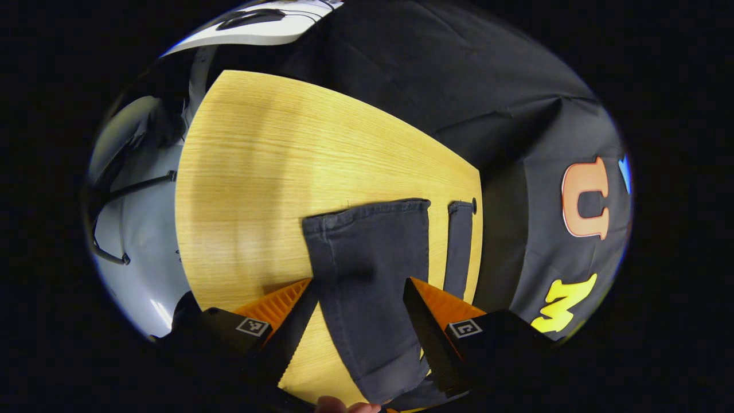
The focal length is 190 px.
Question: When you look at this picture and think about how far things are from the camera, which would you say is nearer, the point at column 288, row 129 or the point at column 363, row 149?
Answer: The point at column 288, row 129.

Question: Depth reading at the wooden table at column 258, row 172? A rough figure will do.
Answer: Approx. 0.12 metres.

Question: If you measured straight from the point at column 325, row 292 to the wooden table at column 258, row 172 with a ruler, what would you get? A rough figure will do.
Answer: Approx. 0.13 metres.

Question: How much greater is the camera distance to the point at column 509, row 136 than to the point at column 234, row 97? A rough figure will do.
Answer: Approx. 0.37 metres.

Question: How far back from the lens is the point at column 351, row 279? A rough figure will do.
Answer: Approx. 0.17 metres.

Question: Depth estimate for the point at column 325, row 292, please. A rough figure will do.
Answer: Approx. 0.15 metres.

Question: How long would a straight line from the point at column 288, row 129 to the point at column 509, row 136 be? A rough figure will do.
Answer: Approx. 0.71 metres.

Question: Camera distance of the point at column 269, row 242? A rough figure will do.
Answer: Approx. 0.12 metres.

